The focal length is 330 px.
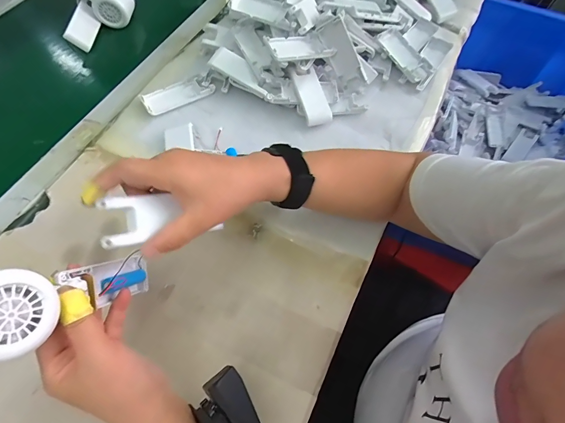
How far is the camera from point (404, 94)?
1.678ft

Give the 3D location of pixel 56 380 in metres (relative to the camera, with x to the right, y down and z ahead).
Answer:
(-0.165, 0.124, 0.243)

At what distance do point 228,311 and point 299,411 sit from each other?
123 millimetres

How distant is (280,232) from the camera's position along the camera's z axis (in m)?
0.411

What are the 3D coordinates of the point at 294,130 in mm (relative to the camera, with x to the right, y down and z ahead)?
(18, -116, 472)

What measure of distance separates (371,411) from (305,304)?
0.161m

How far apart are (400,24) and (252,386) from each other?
557mm

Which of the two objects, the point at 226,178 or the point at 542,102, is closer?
the point at 226,178

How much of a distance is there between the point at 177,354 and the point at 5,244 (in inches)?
9.50

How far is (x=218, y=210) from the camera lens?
0.914 ft

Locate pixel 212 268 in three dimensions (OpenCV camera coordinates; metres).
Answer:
(-0.081, 0.066, 0.382)

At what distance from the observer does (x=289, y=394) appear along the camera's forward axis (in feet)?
1.098

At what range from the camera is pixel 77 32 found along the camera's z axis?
0.527 m

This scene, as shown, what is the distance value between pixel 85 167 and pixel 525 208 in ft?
1.575

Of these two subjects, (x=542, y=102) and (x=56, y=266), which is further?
(x=542, y=102)

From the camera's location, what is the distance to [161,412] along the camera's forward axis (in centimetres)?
25.0

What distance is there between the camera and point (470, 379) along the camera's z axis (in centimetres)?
25.3

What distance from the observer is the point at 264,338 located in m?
0.357

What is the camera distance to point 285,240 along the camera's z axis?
0.407 metres

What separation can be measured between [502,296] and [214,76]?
17.75 inches

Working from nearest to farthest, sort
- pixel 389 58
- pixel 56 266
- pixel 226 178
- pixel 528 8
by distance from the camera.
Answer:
pixel 226 178
pixel 56 266
pixel 389 58
pixel 528 8

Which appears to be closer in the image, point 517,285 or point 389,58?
point 517,285

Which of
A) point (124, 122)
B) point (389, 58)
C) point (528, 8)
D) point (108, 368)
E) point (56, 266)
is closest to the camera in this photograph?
point (108, 368)
